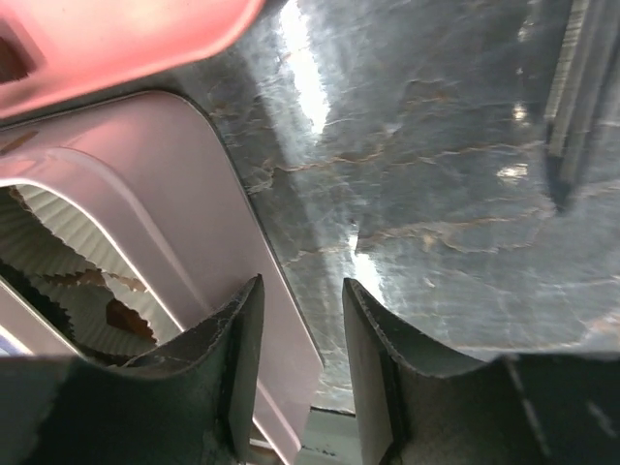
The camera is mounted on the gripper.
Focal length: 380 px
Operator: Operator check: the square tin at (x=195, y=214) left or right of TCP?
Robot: left
